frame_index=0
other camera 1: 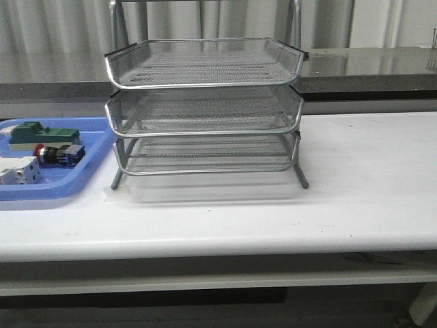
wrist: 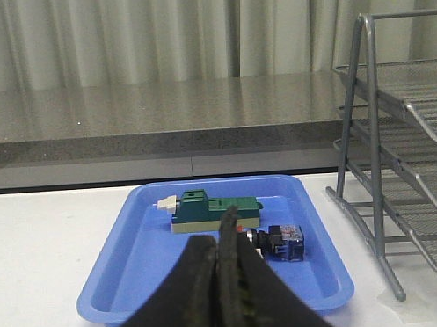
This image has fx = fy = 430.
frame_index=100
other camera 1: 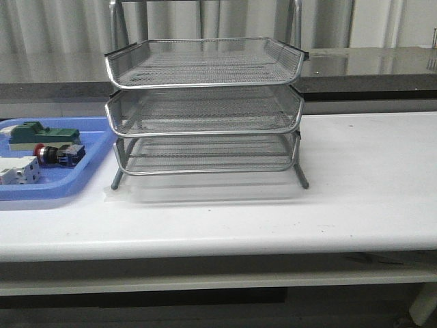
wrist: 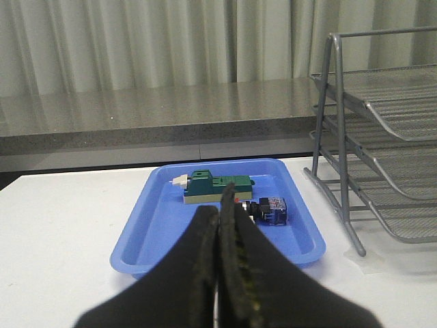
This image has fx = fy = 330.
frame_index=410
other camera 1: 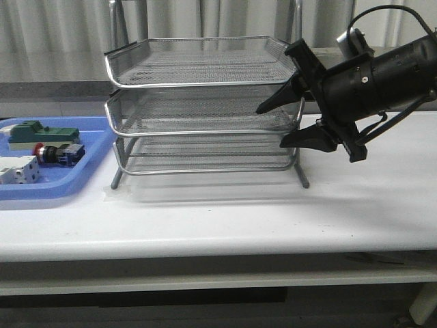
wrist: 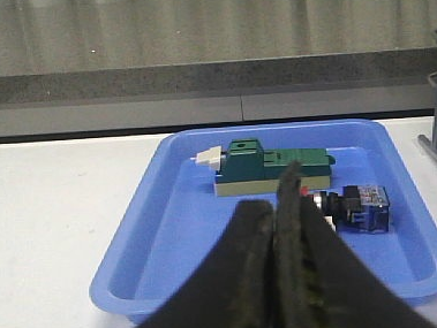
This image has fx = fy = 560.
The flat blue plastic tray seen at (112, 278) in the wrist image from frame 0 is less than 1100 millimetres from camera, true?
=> yes
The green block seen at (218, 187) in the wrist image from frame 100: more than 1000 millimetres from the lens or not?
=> no
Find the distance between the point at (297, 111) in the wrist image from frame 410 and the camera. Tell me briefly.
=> Around 755 millimetres.
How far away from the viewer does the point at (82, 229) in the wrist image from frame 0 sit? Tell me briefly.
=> I'd estimate 621 millimetres.
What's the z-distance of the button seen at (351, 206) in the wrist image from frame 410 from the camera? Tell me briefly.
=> I'd say 491 millimetres.
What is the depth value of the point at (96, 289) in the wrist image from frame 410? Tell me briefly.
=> 427 millimetres from the camera.
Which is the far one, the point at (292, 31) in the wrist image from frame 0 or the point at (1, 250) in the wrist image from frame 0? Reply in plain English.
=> Looks like the point at (292, 31) in the wrist image from frame 0.
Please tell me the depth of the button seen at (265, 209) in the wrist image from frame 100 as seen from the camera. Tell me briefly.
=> Somewhere near 495 millimetres.
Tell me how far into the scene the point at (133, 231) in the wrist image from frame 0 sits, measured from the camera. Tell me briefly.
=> 577 millimetres.
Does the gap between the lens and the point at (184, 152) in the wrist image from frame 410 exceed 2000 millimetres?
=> no
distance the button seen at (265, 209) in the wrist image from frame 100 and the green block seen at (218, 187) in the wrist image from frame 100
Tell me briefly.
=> Estimated: 106 millimetres.
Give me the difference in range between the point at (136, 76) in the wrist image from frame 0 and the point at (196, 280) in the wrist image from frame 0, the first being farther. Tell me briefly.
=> 1103 millimetres.
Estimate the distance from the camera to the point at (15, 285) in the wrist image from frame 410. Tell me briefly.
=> The depth is 501 millimetres.
